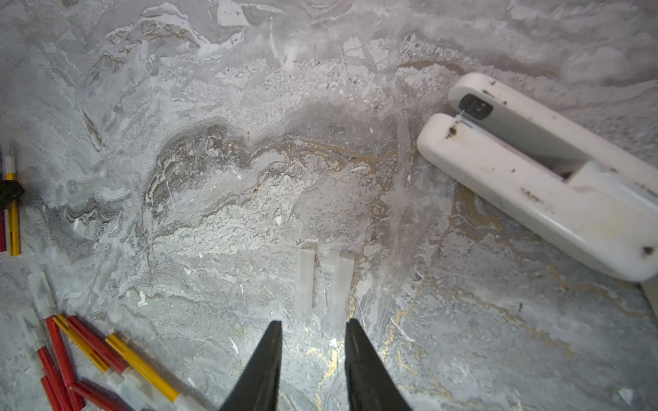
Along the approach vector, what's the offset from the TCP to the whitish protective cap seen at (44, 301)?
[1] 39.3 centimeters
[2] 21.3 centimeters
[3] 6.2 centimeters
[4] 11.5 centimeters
4
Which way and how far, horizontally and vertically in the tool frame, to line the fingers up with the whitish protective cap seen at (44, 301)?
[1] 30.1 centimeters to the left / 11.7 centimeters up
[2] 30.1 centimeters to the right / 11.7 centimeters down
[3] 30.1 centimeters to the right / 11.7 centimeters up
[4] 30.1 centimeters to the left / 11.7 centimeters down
4
